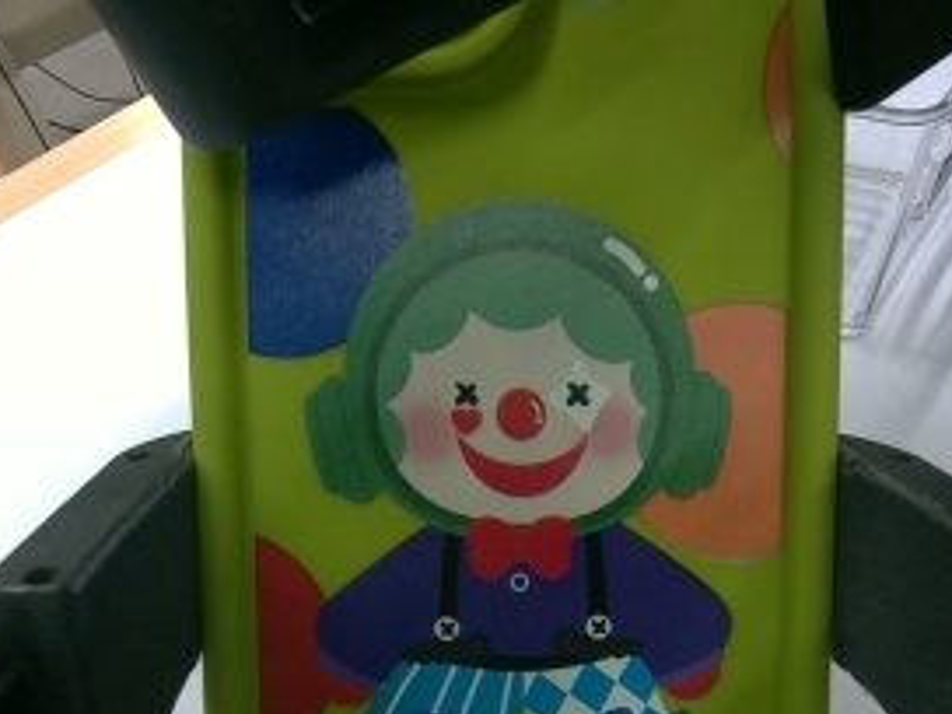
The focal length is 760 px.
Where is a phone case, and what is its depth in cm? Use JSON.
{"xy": [512, 257], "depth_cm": 7.8}
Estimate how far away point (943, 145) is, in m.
0.204
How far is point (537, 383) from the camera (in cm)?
7.9
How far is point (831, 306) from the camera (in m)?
0.080
